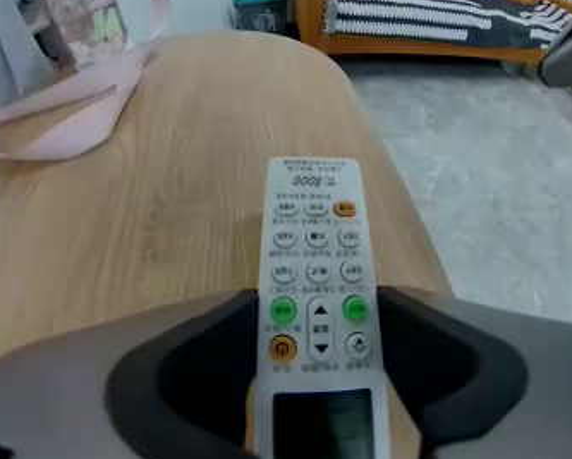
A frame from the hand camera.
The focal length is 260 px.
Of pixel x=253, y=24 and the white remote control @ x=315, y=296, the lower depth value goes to the white remote control @ x=315, y=296.
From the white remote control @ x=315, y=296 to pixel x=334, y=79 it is 8.7in.
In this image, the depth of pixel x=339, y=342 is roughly 3.5in.
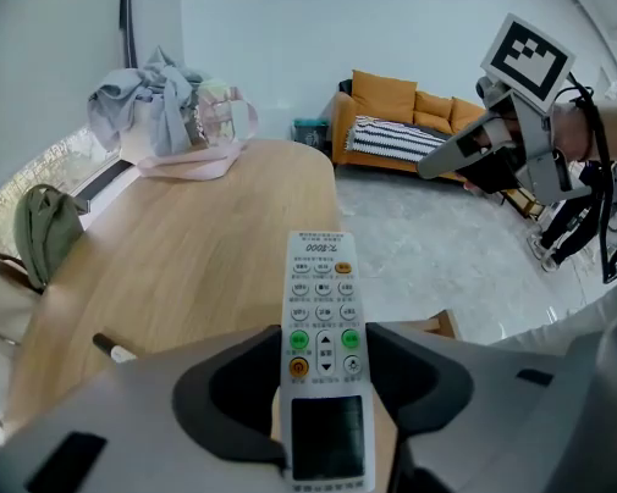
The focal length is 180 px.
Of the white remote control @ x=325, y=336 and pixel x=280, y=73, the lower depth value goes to the white remote control @ x=325, y=336.
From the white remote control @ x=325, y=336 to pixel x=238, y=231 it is 8.1in.
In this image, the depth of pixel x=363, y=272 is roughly 29.3in.
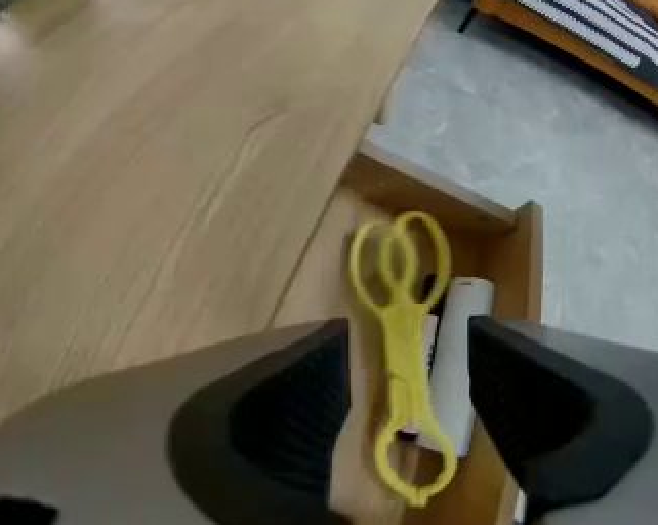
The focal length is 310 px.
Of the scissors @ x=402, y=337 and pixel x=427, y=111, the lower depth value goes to the scissors @ x=402, y=337.
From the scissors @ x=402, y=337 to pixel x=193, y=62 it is 11.0in.
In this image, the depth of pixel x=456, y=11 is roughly 40.4in.
